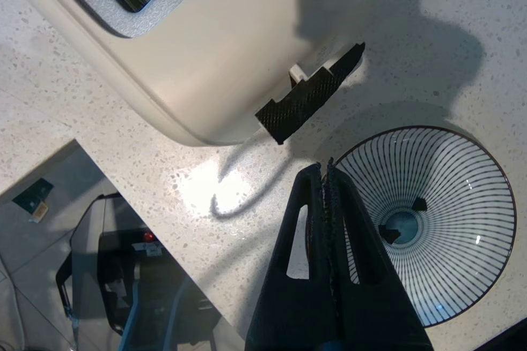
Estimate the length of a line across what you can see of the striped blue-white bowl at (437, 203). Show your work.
Physical size ≈ 16.8 cm
Endpoints: (397, 128), (486, 291)
Size in pixels = sqrt((486 - 397)^2 + (291 - 128)^2) = 186 px
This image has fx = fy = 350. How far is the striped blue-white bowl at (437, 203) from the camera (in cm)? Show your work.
Distance from the camera = focal length * physical size / size in pixels = 350 * 16.8 / 186 = 31.6 cm
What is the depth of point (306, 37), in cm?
14.5
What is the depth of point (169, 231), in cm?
31.9
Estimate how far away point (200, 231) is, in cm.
32.0
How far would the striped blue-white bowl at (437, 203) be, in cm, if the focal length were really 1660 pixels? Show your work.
Distance from the camera = focal length * physical size / size in pixels = 1660 * 16.8 / 186 = 149.9 cm
